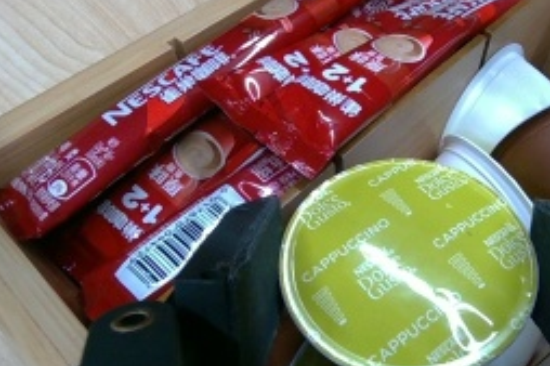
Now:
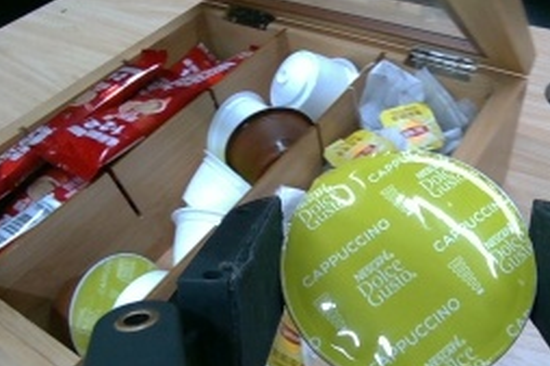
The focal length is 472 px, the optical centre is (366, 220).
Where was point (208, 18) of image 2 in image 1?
out of view
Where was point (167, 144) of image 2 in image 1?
[413, 118]
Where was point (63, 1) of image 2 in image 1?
out of view
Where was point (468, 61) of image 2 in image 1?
out of view
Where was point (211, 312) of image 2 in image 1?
on the gripper
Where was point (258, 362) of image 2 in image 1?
on the gripper
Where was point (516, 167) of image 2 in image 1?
out of view
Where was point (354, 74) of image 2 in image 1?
out of view
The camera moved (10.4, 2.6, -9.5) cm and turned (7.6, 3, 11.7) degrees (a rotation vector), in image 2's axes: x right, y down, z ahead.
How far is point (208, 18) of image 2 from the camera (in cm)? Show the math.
Same point in image 1: out of view, so can't triangulate
Depth by eye ≈ 31.6 cm
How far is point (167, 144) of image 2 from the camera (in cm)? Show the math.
Same point in image 1: (413, 118)
Lens distortion: small
Corrected for the turn = (413, 118) rotated by (-7.6, -3, -11.7) degrees = (373, 177)
Parallax in x = 373 - 167 = 206 px
Pixels from centre = 373 - 366 = 7 px
Depth = (focal length * move right - pixels from centre * move ahead) / parallax = (472 * 10.4 - 7 * (-9.5)) / 206 = (4908.8 - (-66.5)) / 206 = 4975.3 / 206 = 24.2 cm
